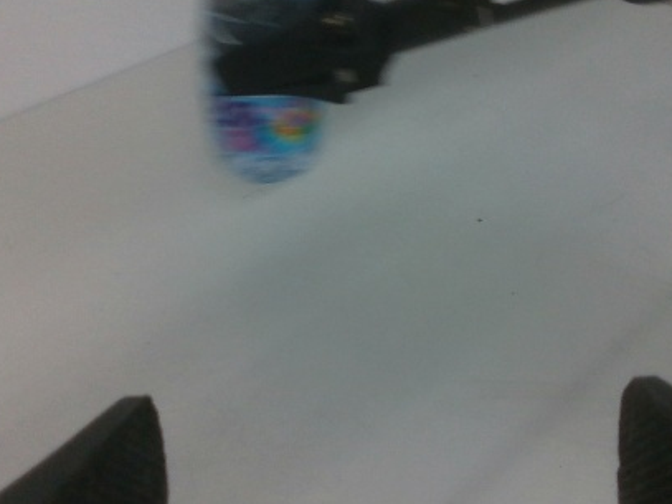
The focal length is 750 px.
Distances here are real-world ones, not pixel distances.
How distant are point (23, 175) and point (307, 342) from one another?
0.930 feet

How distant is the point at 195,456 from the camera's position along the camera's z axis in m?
0.381

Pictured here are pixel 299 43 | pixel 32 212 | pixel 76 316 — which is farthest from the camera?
pixel 32 212

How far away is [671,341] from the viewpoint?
16.26 inches

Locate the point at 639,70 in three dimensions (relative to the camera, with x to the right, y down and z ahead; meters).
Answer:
(0.263, -0.157, 0.637)

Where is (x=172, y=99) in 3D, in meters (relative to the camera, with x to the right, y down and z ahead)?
(-0.140, -0.130, 0.649)

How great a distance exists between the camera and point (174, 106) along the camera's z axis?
64.0 centimetres

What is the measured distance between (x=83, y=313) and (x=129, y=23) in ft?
0.923

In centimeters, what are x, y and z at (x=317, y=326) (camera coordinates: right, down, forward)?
(-1.1, 4.4, 44.1)

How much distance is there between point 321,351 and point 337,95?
14.6 centimetres

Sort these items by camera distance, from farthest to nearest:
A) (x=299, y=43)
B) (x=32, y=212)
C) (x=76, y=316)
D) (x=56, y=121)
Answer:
(x=56, y=121), (x=32, y=212), (x=76, y=316), (x=299, y=43)

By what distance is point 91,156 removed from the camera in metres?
0.593

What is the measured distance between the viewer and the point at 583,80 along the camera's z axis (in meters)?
0.631

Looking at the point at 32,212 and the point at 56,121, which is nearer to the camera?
the point at 32,212

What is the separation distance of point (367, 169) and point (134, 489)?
462mm

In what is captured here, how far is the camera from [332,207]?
0.525m

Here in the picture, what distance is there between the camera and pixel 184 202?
0.542 m

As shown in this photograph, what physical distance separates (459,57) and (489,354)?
1.154 feet

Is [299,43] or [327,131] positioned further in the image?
[327,131]

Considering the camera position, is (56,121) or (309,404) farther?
(56,121)

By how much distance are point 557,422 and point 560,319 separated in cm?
7.1

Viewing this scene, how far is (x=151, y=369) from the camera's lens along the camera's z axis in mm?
428

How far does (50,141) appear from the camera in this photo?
612 millimetres
